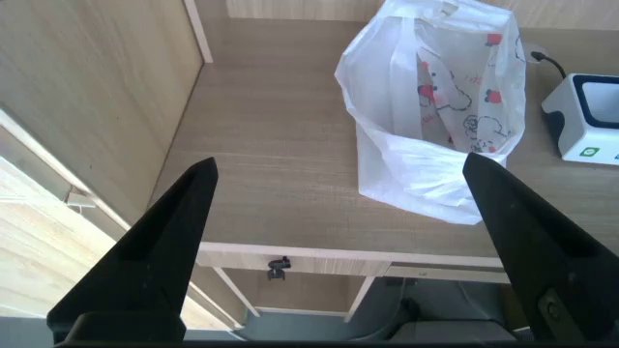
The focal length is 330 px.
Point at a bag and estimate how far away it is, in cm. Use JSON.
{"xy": [435, 106], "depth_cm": 46.8}
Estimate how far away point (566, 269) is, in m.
0.08
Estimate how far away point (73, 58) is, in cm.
26.3
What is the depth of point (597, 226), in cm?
37.1
